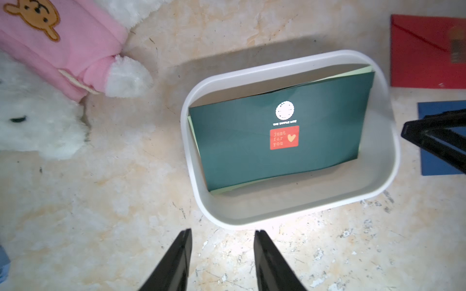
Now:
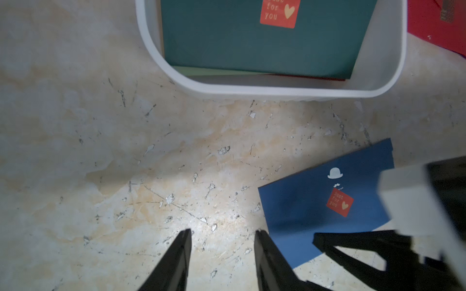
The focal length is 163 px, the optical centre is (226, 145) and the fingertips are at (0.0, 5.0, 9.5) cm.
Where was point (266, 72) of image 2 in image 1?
[281, 175]
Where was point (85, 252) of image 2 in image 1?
out of view
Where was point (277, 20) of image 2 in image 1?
[283, 145]
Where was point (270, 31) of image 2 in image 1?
[279, 151]
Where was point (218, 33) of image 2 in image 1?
[241, 164]
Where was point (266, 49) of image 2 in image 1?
[278, 163]
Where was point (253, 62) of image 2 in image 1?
[269, 172]
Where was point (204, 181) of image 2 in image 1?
[247, 261]
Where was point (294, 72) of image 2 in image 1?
[305, 170]
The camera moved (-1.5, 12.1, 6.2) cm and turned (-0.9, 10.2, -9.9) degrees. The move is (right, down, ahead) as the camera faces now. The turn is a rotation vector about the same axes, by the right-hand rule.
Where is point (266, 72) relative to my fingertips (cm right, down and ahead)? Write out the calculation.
Same point in image 1: (281, 175)
Lens distortion: small
Corrected for the turn = (281, 175) rotated by (0.9, -10.2, 9.9) degrees = (245, 177)
Disparity in y = 177 - 72 = 105 px
Pixels from centre = 177 - 145 = 32 px
Depth = (focal length * move down - pixels from centre * move ahead) / disparity = (163 * 12.1 - 32 * 6.2) / 105 = (1972.3 - 198.4) / 105 = 1773.9 / 105 = 16.9 cm
Right of the camera ~ 4.2 cm
Down from the camera ~ -7.2 cm
From the fingertips = (right, down, depth) - fingertips = (4.2, -7.2, 16.9) - (0.0, 5.0, 9.5) = (4.2, -12.2, 7.4) cm
Between the fingers? no
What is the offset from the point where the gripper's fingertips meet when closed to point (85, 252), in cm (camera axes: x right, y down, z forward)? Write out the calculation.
Same point in image 1: out of view, so can't triangulate
Depth ~ 16.1 cm
Right of the camera ~ -13.9 cm
Down from the camera ~ 9.9 cm
From the fingertips = (right, down, depth) - fingertips = (-13.9, 9.9, 16.1) - (0.0, 5.0, 9.5) = (-13.9, 4.9, 6.6) cm
Between the fingers? no
